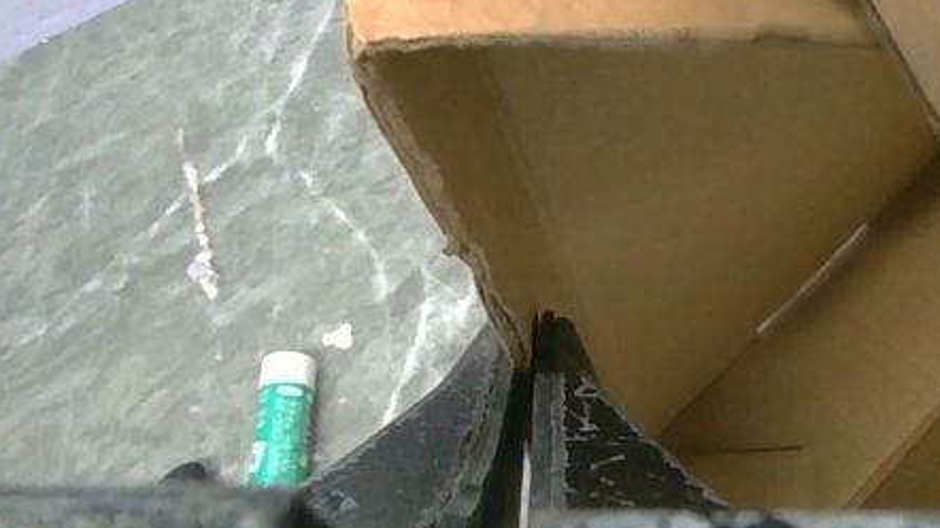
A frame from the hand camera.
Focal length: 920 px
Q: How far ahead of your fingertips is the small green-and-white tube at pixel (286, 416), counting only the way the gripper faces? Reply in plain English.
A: The remaining forward travel before the fingers are even with the small green-and-white tube at pixel (286, 416) is 74 millimetres.
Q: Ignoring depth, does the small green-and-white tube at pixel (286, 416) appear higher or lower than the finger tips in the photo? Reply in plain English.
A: In the photo, the small green-and-white tube at pixel (286, 416) appears lower than the finger tips.
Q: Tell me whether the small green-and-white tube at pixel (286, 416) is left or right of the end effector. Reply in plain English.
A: Measured against the claw, the small green-and-white tube at pixel (286, 416) lies left.
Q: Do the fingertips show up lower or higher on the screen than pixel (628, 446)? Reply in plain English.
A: The fingertips are higher in the picture.
